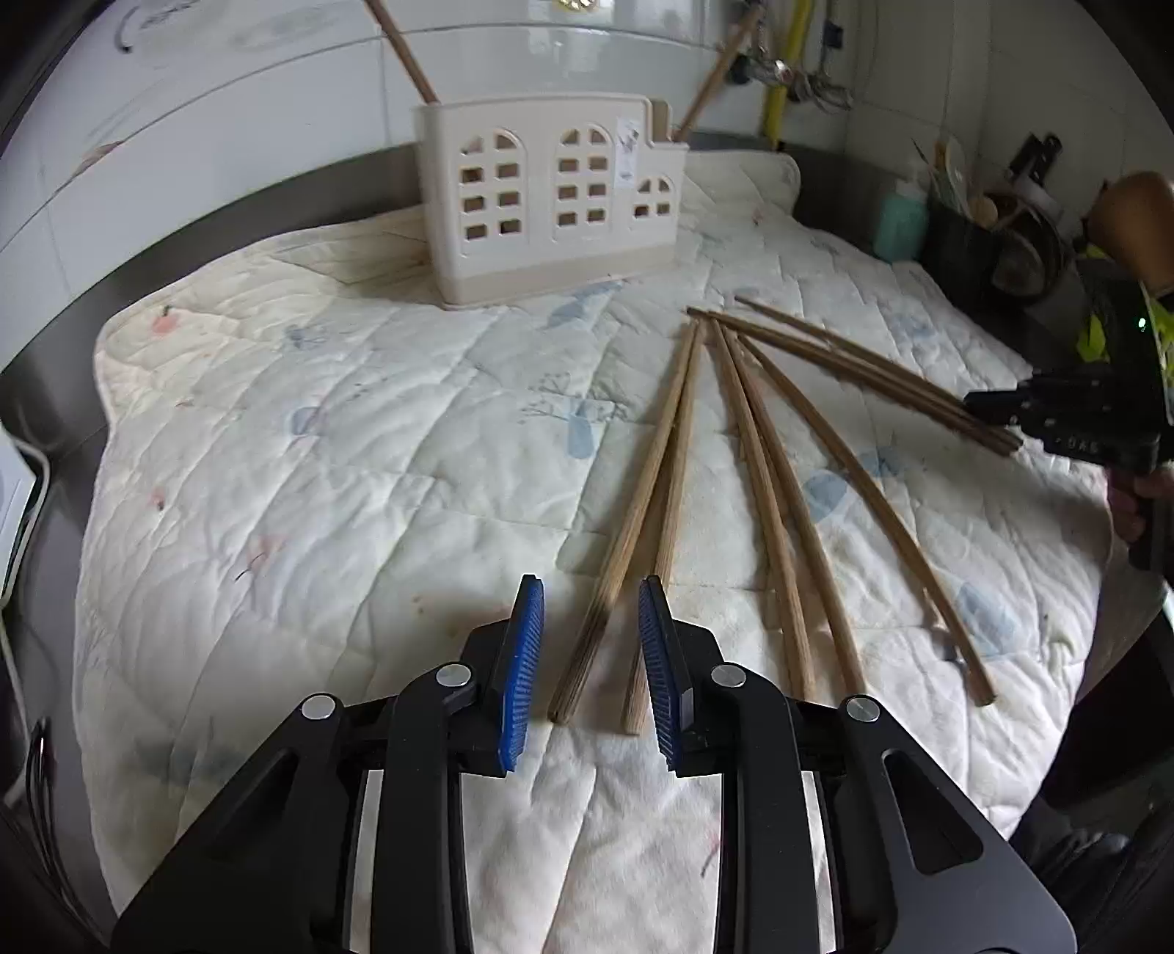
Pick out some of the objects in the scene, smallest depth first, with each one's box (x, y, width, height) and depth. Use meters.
wooden chopstick: [622, 332, 80, 403], 0.119 m
wooden chopstick: [715, 323, 99, 378], 0.125 m
wooden chopstick: [687, 307, 334, 149], 0.240 m
white plastic basket: [417, 94, 271, 212], 0.245 m
teal soap bottle: [872, 160, 58, 103], 0.424 m

